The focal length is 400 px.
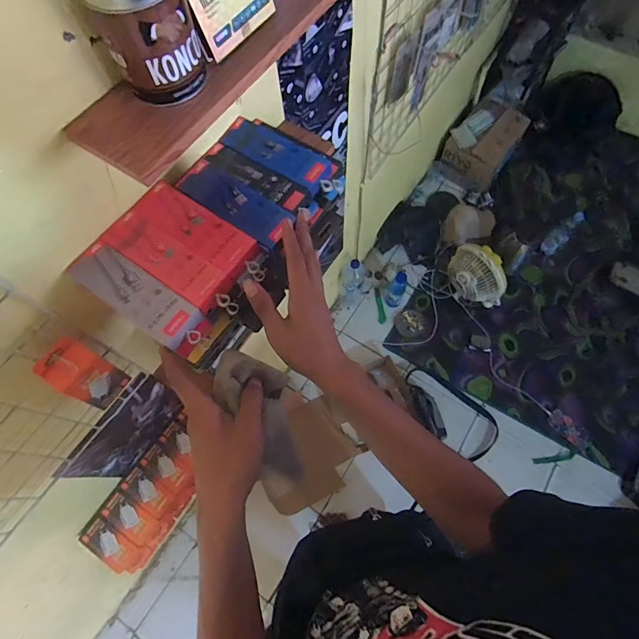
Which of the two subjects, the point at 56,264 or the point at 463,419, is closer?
the point at 56,264

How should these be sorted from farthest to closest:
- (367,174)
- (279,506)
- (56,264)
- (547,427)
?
(547,427)
(279,506)
(367,174)
(56,264)

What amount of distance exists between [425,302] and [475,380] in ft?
1.222

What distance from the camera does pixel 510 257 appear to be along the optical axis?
166.1cm

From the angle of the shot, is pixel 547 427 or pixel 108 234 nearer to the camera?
pixel 108 234

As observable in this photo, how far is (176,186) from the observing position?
48.1 centimetres

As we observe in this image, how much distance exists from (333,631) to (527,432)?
1323 millimetres

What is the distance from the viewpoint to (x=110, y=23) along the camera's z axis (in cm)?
30.8

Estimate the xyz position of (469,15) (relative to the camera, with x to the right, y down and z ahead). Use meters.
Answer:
(0.425, -0.863, 1.122)

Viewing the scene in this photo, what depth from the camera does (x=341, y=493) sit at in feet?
4.525

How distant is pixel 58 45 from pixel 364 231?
5.064ft

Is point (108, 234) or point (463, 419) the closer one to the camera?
point (108, 234)

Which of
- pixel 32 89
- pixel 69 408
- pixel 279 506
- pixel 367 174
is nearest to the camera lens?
pixel 32 89

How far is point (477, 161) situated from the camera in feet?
6.241

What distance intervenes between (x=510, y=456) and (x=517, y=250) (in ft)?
2.670

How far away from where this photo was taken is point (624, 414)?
1479 mm

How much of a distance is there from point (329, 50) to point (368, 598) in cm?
79.0

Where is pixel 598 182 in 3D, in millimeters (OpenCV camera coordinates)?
(1530, -753, 2165)

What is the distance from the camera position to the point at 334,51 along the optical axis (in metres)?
0.692

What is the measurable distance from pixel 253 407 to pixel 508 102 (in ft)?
7.719

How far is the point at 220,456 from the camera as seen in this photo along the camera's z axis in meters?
0.371

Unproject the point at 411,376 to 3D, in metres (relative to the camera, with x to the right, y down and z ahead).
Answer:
(0.366, 0.225, 1.565)

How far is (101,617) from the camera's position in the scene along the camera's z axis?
116.6 centimetres
